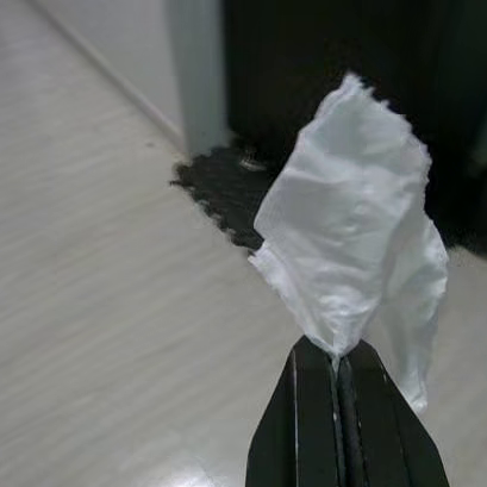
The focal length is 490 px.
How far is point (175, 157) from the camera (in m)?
1.171
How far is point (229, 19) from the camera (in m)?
0.912
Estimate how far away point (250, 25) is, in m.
0.868
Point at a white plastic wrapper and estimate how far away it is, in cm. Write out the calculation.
Position in the image: (353, 255)
Edges: (317, 345), (429, 158)
Size in pixels = √((429 − 317)² + (345 − 158)²) = 218 px
Physical size ≈ 4.8 cm
Depth = focal length × physical size ÷ size in pixels = 490 × 4.8 ÷ 218 = 10.8 cm
